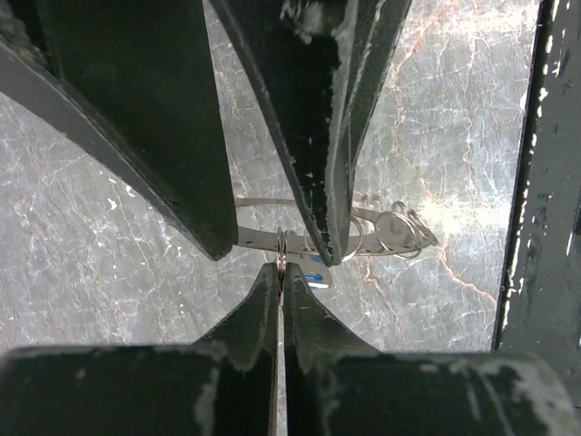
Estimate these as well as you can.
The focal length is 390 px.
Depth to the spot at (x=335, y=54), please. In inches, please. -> 2.2 in
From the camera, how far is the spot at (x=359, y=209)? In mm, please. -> 326 mm
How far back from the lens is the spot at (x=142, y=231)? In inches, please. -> 14.7 in
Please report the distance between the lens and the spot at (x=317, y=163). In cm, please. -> 7.7 cm
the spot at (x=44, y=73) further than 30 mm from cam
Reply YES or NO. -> YES
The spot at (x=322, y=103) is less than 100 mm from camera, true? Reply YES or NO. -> YES
